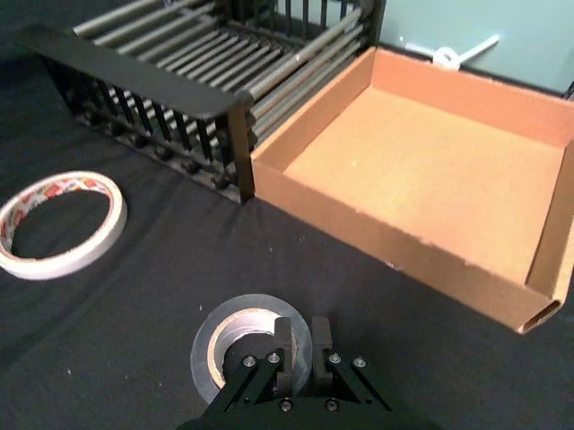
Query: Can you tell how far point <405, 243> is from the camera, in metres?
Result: Maybe 0.210 m.
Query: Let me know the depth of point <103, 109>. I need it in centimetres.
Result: It's about 31.7 cm away.
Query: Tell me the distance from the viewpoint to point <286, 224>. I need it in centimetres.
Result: 25.6 cm.
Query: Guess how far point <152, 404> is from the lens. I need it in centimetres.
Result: Close to 18.1 cm.
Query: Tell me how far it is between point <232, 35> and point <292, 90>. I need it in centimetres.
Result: Just about 21.5 cm.
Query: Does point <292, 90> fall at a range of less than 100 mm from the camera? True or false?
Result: false
